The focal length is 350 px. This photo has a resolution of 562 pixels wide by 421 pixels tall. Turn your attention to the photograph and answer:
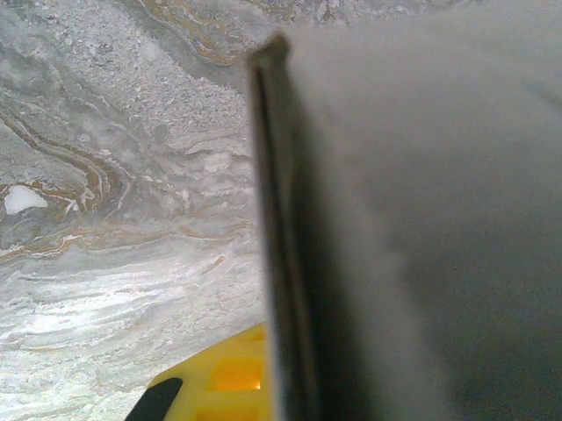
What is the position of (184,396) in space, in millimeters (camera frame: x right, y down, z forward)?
(-18, 33, 60)

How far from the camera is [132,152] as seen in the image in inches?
9.65

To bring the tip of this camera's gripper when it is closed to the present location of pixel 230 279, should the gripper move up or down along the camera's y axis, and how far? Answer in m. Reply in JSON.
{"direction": "down", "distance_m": 0.029}

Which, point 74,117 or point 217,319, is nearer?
point 74,117

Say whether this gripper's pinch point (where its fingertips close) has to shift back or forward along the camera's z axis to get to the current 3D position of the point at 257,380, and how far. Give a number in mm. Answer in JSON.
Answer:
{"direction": "back", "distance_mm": 20}

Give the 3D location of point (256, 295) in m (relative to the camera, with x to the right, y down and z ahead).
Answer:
(-0.029, 0.085, 0.347)

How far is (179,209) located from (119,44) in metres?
0.12

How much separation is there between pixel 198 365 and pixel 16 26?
22.6 centimetres

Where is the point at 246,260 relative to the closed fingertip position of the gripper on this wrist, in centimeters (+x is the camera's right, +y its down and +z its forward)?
(-3.8, 1.2, 23.6)

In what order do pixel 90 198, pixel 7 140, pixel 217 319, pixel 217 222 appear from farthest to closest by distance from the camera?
pixel 217 319 → pixel 217 222 → pixel 90 198 → pixel 7 140

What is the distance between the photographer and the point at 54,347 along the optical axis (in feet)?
0.83

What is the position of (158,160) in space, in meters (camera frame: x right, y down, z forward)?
(-0.095, -0.038, 0.257)

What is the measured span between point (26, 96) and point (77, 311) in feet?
0.50

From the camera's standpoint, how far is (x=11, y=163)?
20.8 centimetres

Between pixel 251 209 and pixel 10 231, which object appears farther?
pixel 251 209

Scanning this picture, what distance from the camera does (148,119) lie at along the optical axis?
0.805 ft

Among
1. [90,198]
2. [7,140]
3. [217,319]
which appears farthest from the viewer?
[217,319]

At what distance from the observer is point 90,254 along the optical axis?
0.815 feet

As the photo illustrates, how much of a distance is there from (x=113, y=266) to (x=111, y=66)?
0.468 ft

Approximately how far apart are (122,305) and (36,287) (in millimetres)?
61

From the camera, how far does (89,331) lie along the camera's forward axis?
0.26 m

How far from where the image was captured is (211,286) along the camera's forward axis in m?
0.31

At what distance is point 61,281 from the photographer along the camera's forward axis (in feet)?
0.80

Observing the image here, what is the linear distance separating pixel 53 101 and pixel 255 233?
186 millimetres

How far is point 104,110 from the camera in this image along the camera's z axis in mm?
228

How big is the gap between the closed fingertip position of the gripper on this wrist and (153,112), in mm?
209

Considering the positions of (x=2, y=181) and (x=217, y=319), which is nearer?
(x=2, y=181)
